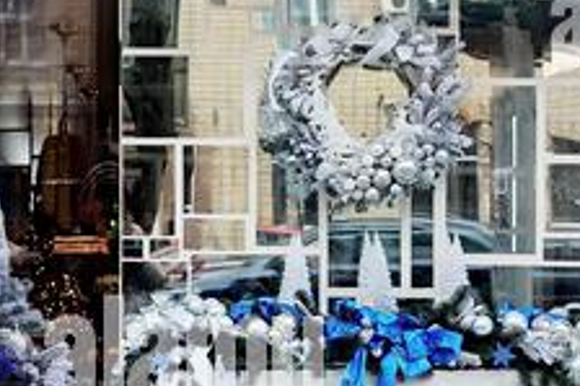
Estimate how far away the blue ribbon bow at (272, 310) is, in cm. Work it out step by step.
Edge pixels: (228, 308), (306, 310)
Real size ≈ 19.6 cm
Size in the image = √((306 - 228)² + (310 - 308)²) = 78 px
Focal length ≈ 1780 px
Distance from the camera = focal length × real size / size in the image = 1780 × 19.6 / 78 = 447.3 cm
